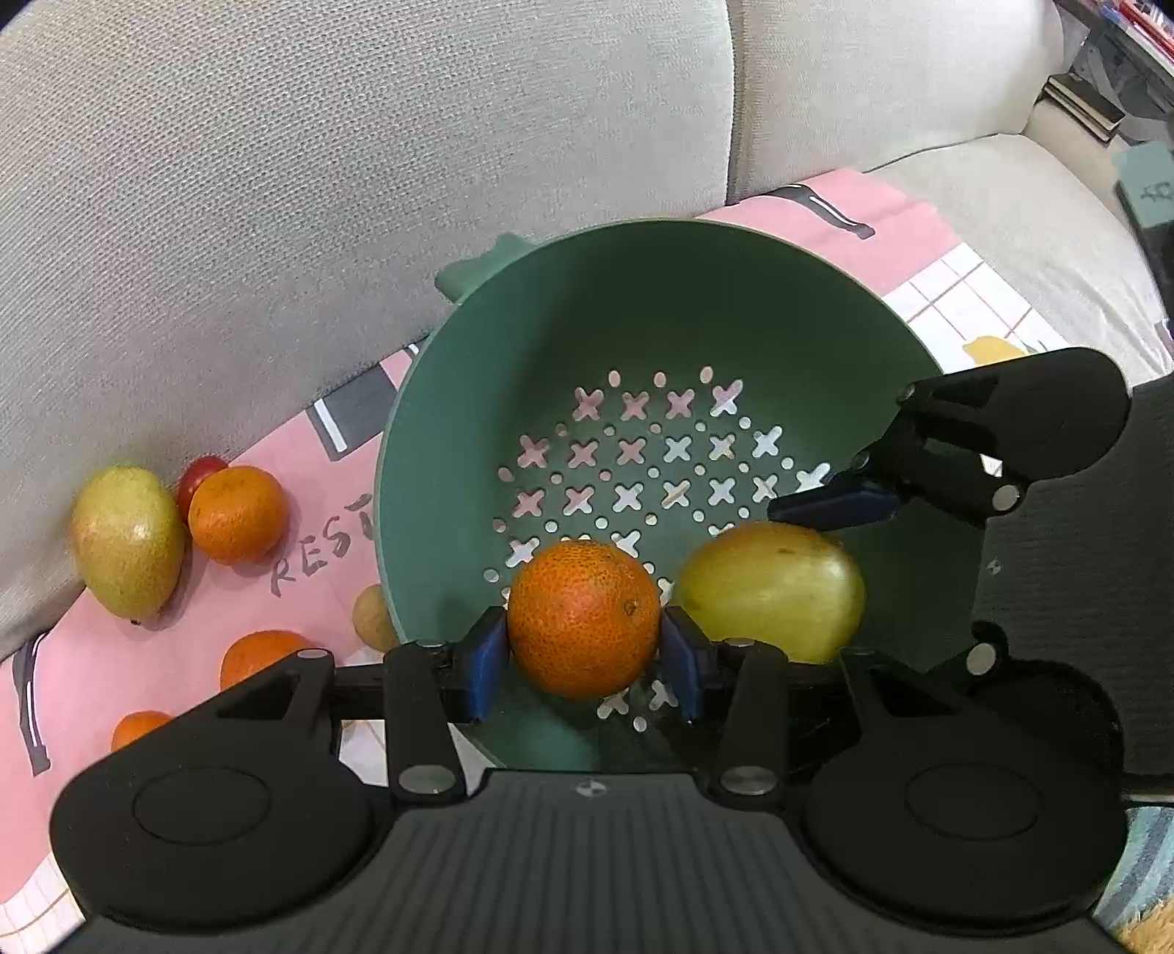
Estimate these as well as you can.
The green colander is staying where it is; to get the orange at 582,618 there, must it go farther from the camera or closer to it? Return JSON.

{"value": "farther"}

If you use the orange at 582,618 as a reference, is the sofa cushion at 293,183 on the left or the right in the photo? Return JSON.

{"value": "left"}

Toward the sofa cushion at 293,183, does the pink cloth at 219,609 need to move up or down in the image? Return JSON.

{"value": "up"}

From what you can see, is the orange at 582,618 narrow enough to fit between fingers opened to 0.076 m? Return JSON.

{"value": true}

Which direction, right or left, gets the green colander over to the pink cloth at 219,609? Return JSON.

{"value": "left"}

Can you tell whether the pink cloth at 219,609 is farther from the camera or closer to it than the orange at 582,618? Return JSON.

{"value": "farther"}

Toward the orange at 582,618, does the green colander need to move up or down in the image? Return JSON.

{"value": "down"}

